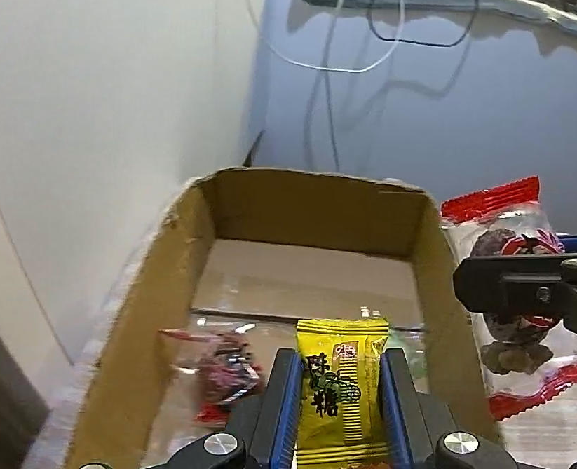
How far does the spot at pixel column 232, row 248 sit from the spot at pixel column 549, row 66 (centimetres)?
about 66.1 cm

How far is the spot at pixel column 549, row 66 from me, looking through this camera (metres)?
about 0.626 m

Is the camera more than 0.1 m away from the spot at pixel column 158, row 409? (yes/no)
yes

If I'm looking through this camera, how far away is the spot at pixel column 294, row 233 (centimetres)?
about 33.0 cm

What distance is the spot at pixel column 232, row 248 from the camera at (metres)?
about 0.327 m

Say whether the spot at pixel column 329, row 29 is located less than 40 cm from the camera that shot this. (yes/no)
no

